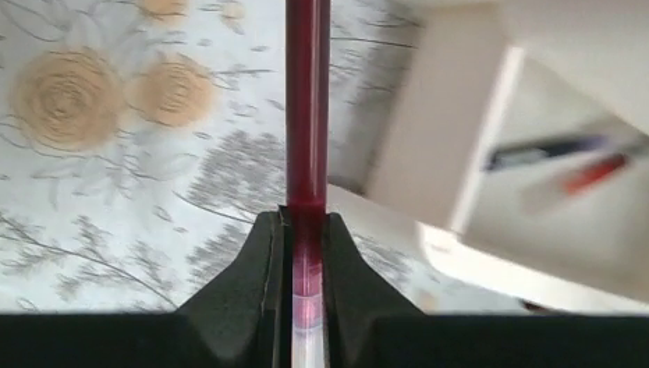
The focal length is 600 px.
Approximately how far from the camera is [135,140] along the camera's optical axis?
0.243 m

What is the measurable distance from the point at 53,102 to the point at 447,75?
16.3 cm

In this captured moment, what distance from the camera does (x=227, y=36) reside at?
252 mm

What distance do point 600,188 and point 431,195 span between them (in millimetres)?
195

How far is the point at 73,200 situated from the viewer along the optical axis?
0.236 meters

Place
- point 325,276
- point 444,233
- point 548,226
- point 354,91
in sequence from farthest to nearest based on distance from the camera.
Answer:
1. point 548,226
2. point 354,91
3. point 444,233
4. point 325,276

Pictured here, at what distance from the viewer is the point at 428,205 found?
249 millimetres

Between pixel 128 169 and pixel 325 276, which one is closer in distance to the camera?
pixel 325 276

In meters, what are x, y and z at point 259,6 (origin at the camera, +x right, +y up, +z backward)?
(-0.028, 0.077, -0.256)

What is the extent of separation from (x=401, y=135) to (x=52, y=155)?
152mm

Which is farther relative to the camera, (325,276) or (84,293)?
(84,293)

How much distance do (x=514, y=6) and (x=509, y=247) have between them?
0.179 metres

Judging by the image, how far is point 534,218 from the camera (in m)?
0.364

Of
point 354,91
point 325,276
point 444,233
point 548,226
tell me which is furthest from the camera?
point 548,226

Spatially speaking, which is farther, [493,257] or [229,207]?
[229,207]

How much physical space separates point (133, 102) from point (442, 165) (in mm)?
128

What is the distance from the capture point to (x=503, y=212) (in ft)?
1.149

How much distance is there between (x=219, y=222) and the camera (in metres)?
0.268

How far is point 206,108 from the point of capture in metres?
0.254

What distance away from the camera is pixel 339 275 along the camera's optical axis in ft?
0.328

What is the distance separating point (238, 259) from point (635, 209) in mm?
373

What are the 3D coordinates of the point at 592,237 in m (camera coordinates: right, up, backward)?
(0.175, -0.035, -0.396)

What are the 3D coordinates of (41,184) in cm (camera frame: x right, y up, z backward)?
(-11.0, 0.0, -22.9)
